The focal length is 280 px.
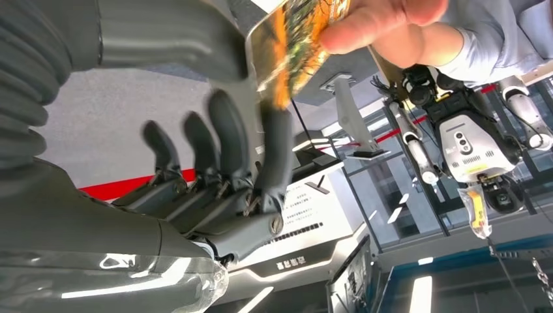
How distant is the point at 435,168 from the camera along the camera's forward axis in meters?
1.874

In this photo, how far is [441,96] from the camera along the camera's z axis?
175.9 cm
